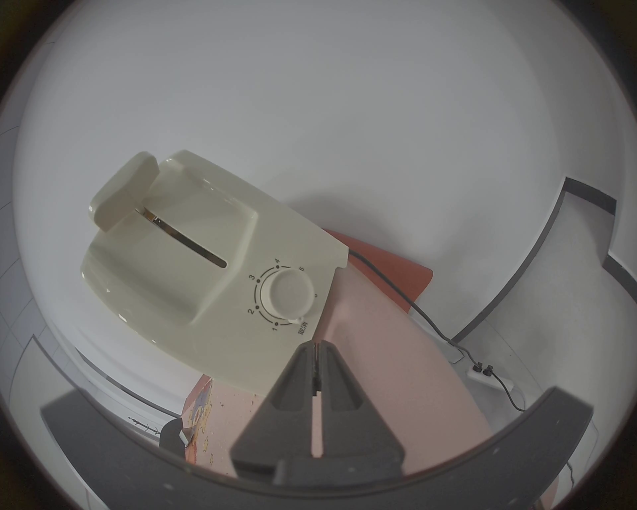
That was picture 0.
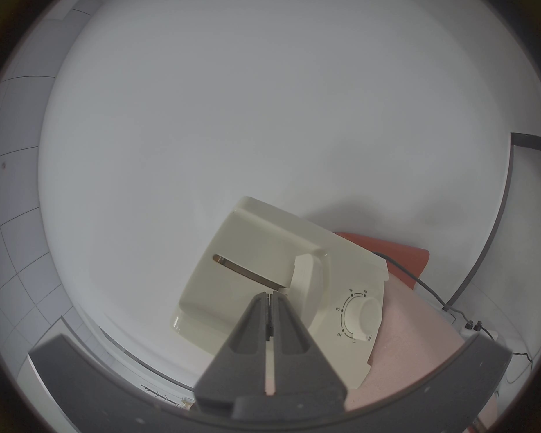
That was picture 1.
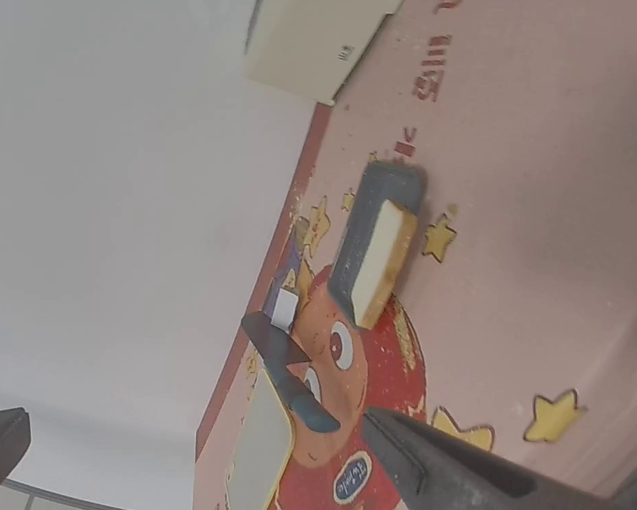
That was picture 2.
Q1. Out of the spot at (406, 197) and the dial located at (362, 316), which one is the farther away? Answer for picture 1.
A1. the spot at (406, 197)

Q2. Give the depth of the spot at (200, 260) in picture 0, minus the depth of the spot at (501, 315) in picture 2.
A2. -13.3cm

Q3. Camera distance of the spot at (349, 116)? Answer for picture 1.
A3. 20.7cm

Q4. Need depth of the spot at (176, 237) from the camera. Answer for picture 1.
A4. 30.9cm

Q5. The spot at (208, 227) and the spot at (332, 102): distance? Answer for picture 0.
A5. 23.6cm

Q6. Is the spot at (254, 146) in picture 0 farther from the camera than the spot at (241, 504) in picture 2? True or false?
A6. false

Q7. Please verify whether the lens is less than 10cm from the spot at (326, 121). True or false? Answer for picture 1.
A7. false

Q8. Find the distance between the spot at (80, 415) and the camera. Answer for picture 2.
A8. 85.3cm

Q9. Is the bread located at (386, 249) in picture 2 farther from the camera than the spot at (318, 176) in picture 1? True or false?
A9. true

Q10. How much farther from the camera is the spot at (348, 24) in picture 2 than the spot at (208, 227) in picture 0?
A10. 33.4cm

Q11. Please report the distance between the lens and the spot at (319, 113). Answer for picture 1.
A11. 21.2cm

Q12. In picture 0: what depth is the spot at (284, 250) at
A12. 10.2cm

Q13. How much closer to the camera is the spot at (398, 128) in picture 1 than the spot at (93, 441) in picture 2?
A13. 72.3cm

